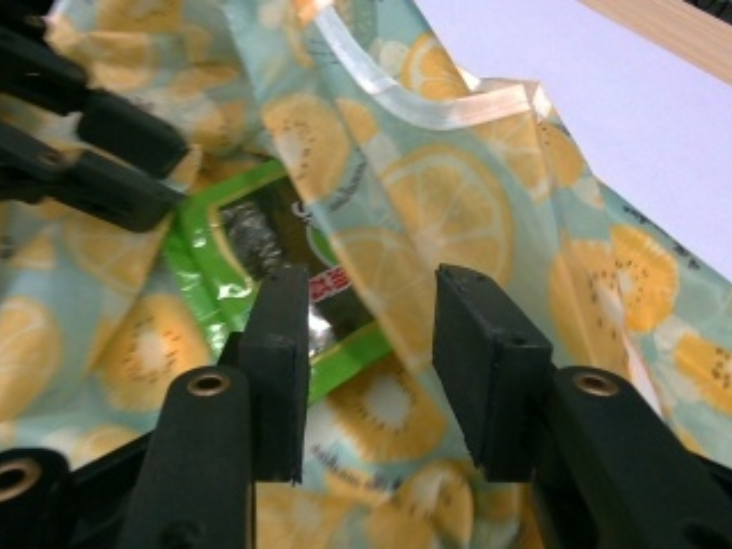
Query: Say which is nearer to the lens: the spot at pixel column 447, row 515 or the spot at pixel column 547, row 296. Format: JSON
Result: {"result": "spot at pixel column 547, row 296"}
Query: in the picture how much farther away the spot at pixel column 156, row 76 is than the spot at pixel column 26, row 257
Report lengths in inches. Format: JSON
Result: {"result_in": 2.2}
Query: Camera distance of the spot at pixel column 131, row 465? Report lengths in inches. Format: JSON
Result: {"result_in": 2.5}
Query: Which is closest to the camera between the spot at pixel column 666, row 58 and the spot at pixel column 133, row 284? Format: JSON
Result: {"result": "spot at pixel column 133, row 284"}
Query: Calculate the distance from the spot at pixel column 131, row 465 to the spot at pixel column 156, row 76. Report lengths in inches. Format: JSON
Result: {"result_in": 8.1}
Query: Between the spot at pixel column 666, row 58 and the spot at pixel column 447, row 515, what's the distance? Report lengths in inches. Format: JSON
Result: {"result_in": 11.6}
